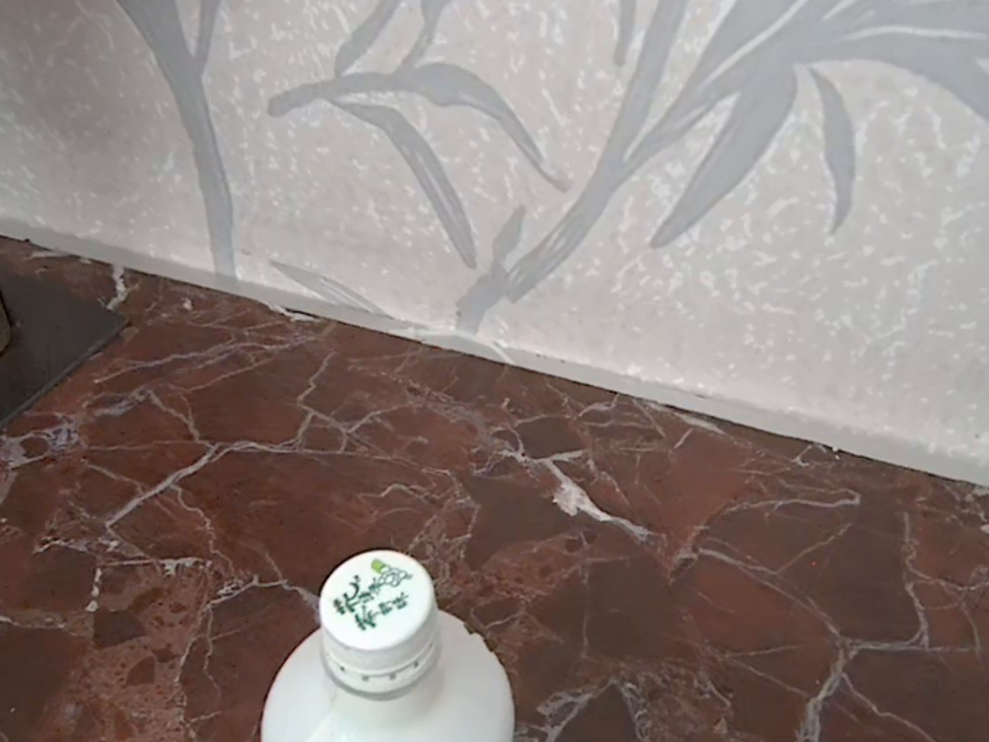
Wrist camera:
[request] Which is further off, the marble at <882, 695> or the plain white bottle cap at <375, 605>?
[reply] the marble
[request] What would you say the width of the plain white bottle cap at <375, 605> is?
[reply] 2.9 centimeters
